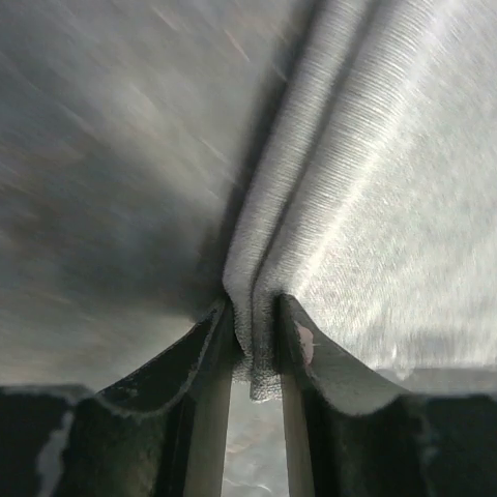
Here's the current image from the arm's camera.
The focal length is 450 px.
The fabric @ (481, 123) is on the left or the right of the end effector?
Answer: Right.
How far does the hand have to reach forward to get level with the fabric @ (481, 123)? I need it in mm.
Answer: ~63 mm.
